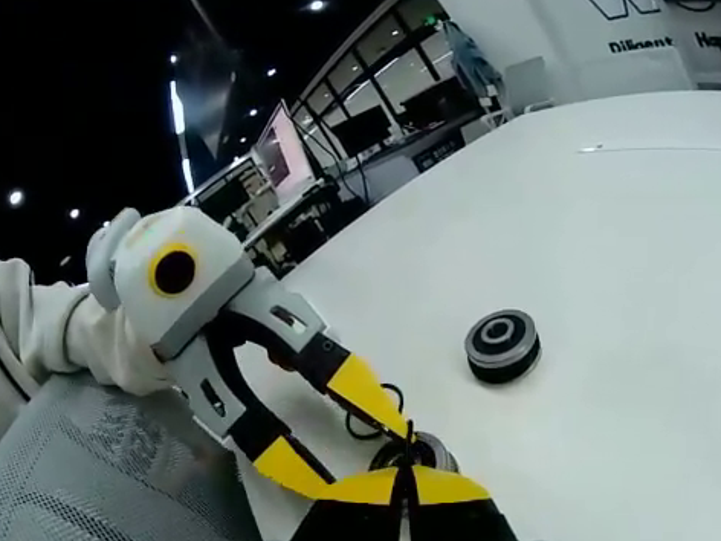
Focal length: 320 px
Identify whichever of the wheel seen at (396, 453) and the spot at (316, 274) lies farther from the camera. That's the spot at (316, 274).
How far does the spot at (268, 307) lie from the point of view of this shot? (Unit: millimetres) Looks like 171mm.
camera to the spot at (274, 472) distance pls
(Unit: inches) Approximately 4.6in.
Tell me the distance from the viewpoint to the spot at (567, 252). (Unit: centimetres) Close to 21.3cm.
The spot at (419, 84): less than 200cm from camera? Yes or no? no
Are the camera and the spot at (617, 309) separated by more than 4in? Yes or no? yes
